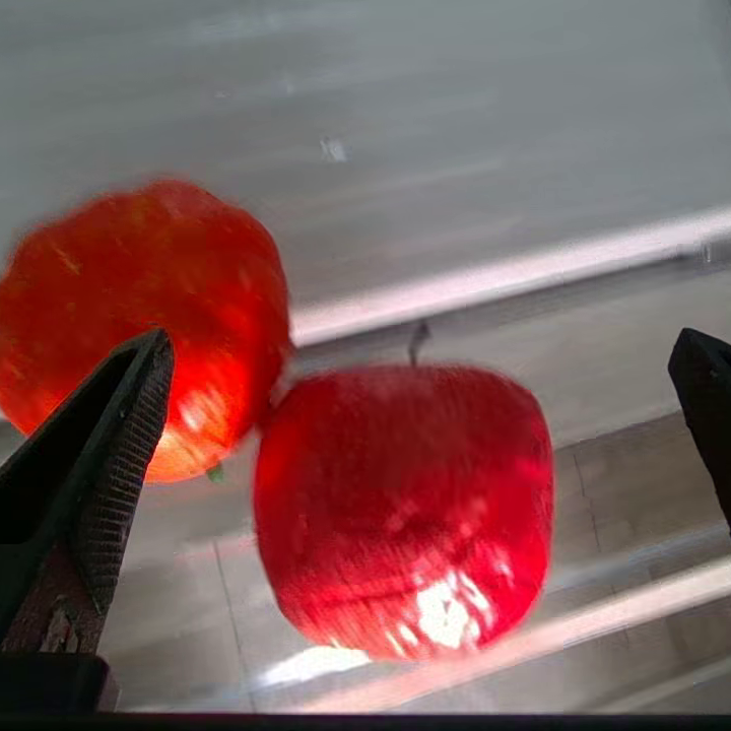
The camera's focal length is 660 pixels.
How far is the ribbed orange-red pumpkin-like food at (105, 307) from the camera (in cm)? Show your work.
Actual span ≈ 7.2 cm
Edge pixels: (5, 268), (280, 376)
Span in the image = √((280 - 5)² + (376 - 268)²) = 295 px
Depth = focal length × actual span / span in the image = 660 × 7.2 / 295 = 16.1 cm
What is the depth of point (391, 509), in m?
0.136
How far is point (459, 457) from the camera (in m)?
0.139
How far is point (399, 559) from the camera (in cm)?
13.6
